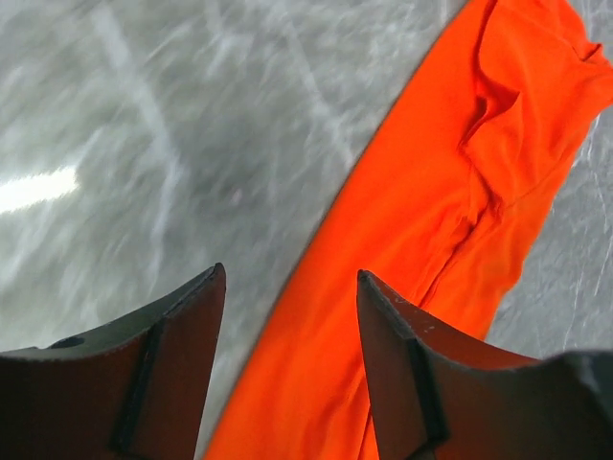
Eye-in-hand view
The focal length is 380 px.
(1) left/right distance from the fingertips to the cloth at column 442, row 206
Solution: right: 12 cm
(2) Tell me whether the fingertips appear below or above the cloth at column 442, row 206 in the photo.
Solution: below
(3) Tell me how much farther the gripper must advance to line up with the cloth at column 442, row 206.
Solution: 14 cm
